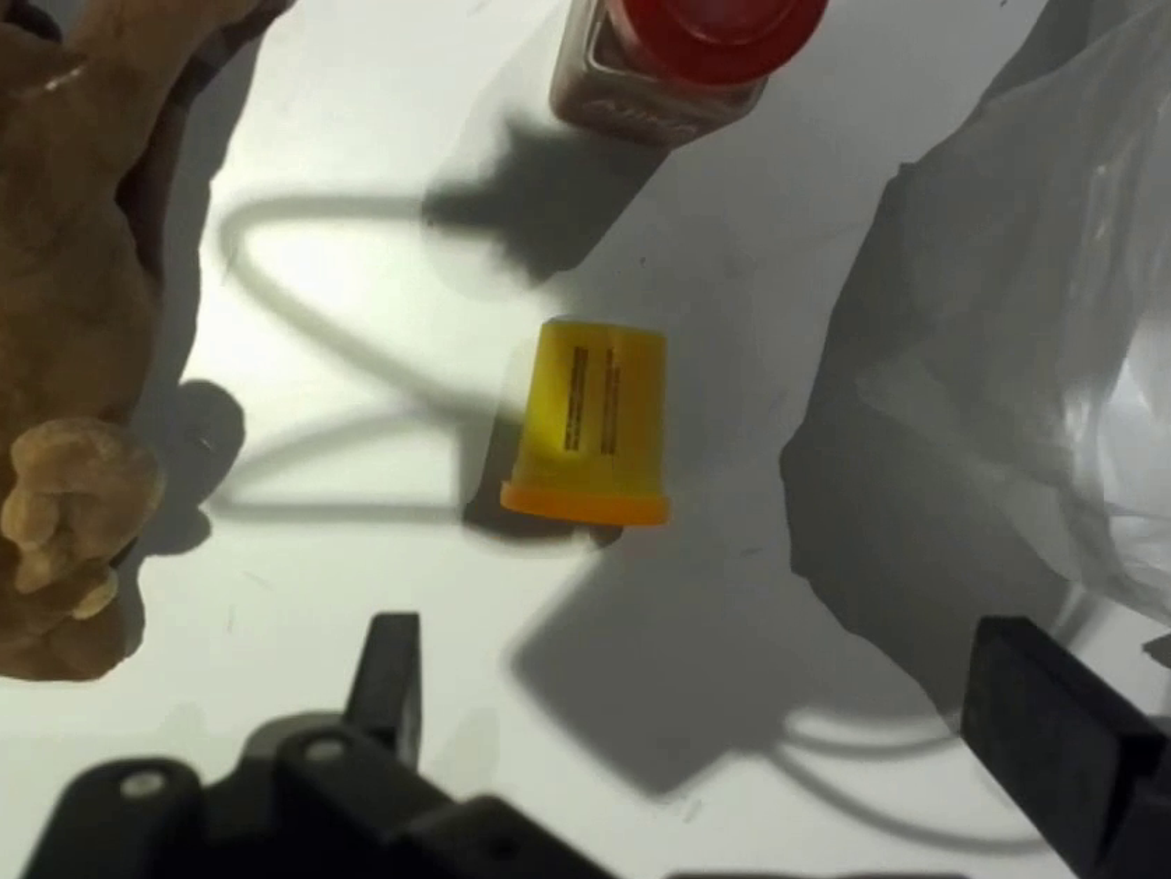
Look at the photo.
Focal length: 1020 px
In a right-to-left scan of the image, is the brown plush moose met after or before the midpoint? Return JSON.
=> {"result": "after"}
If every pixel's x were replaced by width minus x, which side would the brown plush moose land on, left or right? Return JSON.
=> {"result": "right"}
